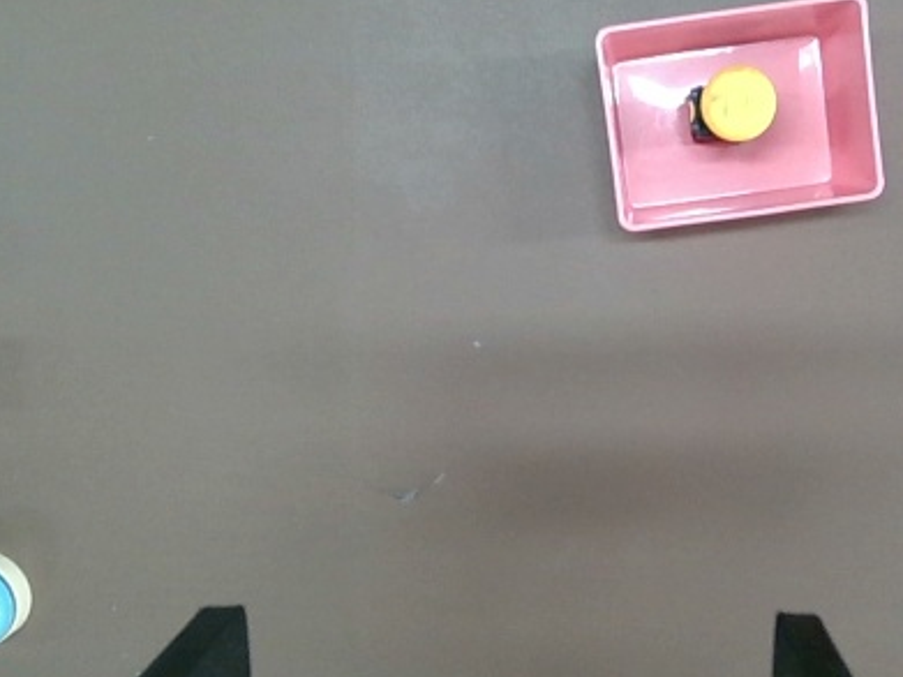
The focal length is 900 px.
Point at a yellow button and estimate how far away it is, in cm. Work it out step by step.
Position in the image: (740, 98)
Edges: (737, 65), (737, 142)
Size in pixels = 142 − 65 = 77 px
Physical size ≈ 3.9 cm
Depth = focal length × physical size ÷ size in pixels = 900 × 3.9 ÷ 77 = 45.6 cm
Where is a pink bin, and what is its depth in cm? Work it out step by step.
Position in the image: (816, 158)
Edges: (609, 130), (874, 95)
Size in pixels = √((874 − 609)² + (130 − 95)²) = 267 px
Physical size ≈ 15.0 cm
Depth = focal length × physical size ÷ size in pixels = 900 × 15.0 ÷ 267 = 50.6 cm
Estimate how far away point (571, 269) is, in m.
0.555
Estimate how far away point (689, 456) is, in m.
0.570
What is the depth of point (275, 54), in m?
0.539
